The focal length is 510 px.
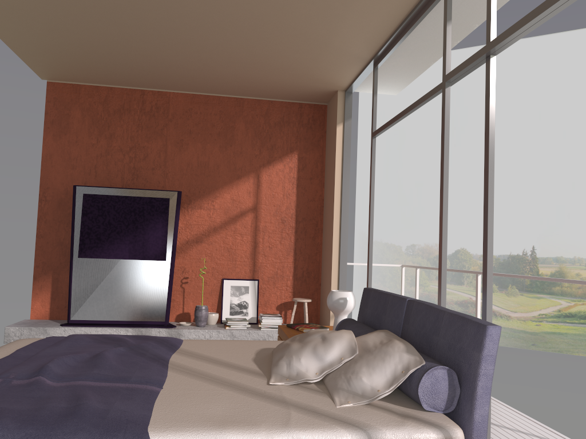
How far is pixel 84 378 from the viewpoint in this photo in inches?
87.8

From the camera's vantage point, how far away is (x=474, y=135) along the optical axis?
21.8 metres

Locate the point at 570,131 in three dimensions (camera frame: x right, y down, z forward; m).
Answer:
(10.87, -3.47, 19.90)

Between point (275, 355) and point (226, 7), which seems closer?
point (275, 355)

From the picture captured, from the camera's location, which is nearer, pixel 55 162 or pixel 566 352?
pixel 55 162

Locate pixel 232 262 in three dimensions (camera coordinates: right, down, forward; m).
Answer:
(-0.76, 0.54, 6.39)

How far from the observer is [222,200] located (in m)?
6.42

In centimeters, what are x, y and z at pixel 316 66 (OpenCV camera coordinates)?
(24, -162, 536)

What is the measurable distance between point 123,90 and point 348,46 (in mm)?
3028

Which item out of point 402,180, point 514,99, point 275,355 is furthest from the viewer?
point 402,180

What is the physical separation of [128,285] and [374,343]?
398 cm

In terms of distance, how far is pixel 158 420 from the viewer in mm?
1831

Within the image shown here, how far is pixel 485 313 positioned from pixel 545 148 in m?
19.9

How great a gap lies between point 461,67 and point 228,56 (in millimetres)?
2727

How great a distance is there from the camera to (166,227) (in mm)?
5884

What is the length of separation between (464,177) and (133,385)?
21387 mm

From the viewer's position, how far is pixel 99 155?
6.22 meters

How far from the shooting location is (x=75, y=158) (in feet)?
20.3

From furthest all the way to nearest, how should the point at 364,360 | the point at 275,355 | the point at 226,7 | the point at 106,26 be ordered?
the point at 106,26 > the point at 226,7 > the point at 275,355 > the point at 364,360

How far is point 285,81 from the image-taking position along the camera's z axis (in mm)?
5883

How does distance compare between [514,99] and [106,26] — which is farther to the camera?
[514,99]

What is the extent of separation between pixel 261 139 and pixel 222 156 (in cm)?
54

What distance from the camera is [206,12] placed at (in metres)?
4.23
